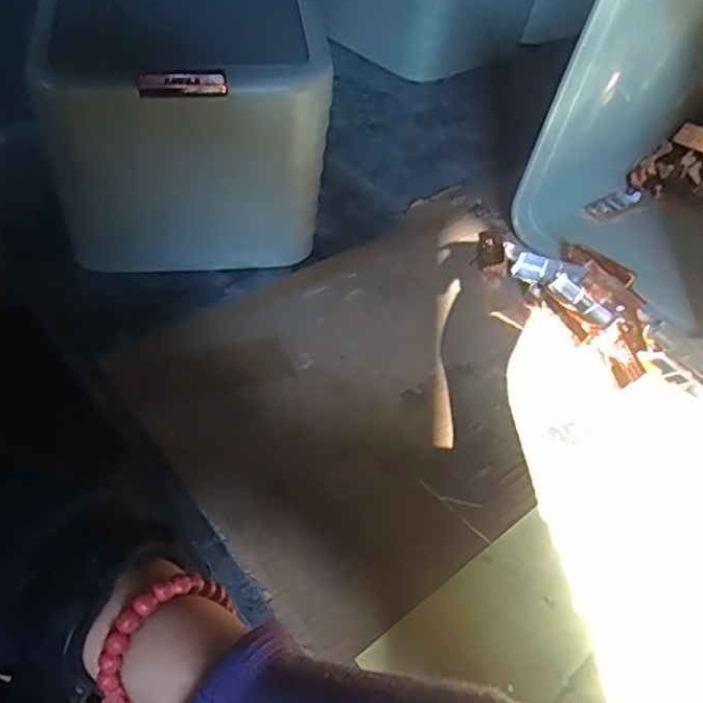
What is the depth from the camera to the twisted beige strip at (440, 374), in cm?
47.9
